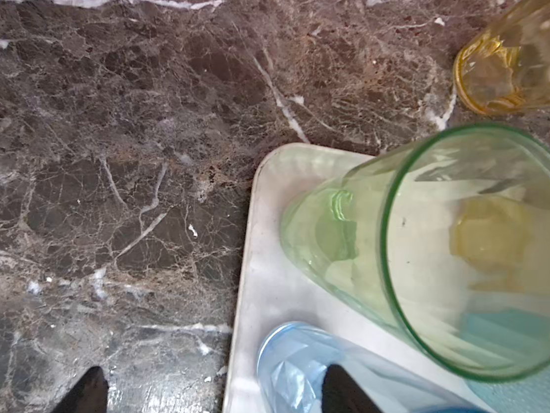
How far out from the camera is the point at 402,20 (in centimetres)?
29.9

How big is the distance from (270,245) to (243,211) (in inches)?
1.21

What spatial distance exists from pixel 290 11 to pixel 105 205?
0.662ft

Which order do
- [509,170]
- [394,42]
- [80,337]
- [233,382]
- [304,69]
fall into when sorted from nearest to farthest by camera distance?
[509,170] → [80,337] → [233,382] → [304,69] → [394,42]

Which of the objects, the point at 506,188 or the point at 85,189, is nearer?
the point at 506,188

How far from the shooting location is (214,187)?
0.246 meters

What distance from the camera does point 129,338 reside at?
0.735 ft

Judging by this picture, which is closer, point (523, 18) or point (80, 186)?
point (80, 186)

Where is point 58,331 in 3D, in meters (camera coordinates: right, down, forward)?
(-0.149, 0.081, 0.210)

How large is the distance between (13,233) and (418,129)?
31.7 centimetres

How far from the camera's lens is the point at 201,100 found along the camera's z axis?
0.805ft

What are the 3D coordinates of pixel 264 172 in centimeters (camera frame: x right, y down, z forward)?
(-1.0, -2.4, 25.2)

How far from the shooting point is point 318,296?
263mm

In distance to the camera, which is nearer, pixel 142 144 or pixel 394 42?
pixel 142 144

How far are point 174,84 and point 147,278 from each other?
0.445 ft

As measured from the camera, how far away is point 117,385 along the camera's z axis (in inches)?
8.69

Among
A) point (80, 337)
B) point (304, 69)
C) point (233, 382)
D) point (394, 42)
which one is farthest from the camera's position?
point (394, 42)

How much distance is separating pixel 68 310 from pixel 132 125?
13.0 cm

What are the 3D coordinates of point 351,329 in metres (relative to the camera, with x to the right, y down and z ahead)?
(0.054, 0.085, 0.270)

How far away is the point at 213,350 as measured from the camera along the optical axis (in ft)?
0.793

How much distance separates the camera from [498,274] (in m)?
0.168

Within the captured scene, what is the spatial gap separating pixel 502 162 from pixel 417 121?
0.160 m

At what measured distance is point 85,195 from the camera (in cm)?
21.8
